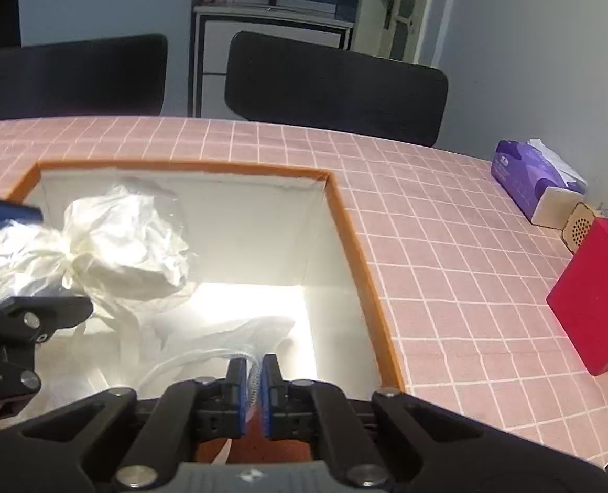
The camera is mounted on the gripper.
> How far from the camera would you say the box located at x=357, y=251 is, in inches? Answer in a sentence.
The depth of the box located at x=357, y=251 is 8.4 inches.
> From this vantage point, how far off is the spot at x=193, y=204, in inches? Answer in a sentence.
In this image, the depth of the spot at x=193, y=204 is roughly 10.8 inches.
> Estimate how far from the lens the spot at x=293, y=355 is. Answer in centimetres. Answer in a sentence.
The spot at x=293, y=355 lies at roughly 28.2 centimetres from the camera.
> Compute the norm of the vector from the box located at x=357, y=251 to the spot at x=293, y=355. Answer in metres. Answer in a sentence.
The estimated distance from the spot at x=293, y=355 to the box located at x=357, y=251 is 0.109 metres.
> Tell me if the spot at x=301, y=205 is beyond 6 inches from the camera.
yep
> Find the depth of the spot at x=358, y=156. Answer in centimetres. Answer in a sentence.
From the lens, the spot at x=358, y=156 is about 58.7 centimetres away.
